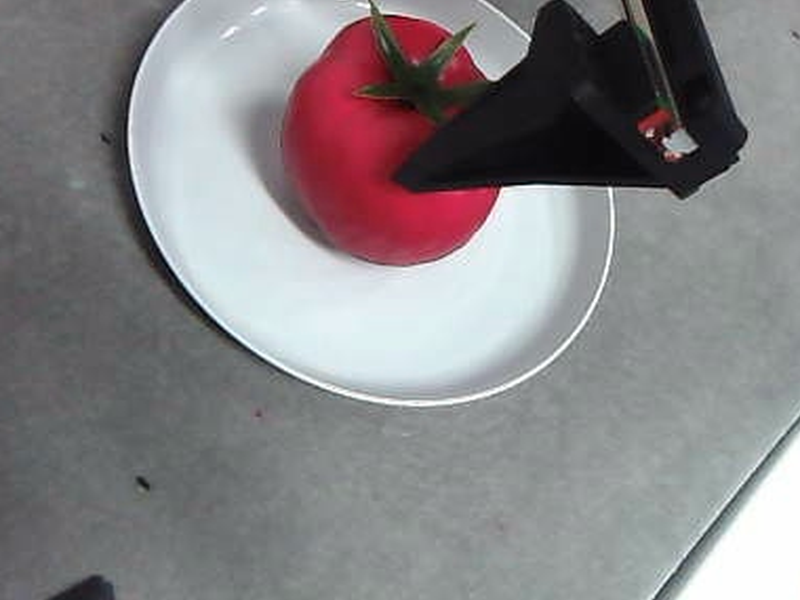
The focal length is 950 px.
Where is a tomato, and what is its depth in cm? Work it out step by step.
Position in the image: (394, 76)
Endpoints: (370, 18), (402, 264)
Apparent span = √((402 − 370)² + (264 − 18)²) = 248 px
True span ≈ 8.3 cm
Depth = focal length × true span / apparent span = 950 × 8.3 / 248 = 31.8 cm
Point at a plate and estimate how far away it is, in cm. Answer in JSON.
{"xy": [455, 329], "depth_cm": 36.2}
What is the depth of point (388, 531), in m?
0.33
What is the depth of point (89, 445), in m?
0.30
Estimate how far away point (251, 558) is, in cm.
31.0
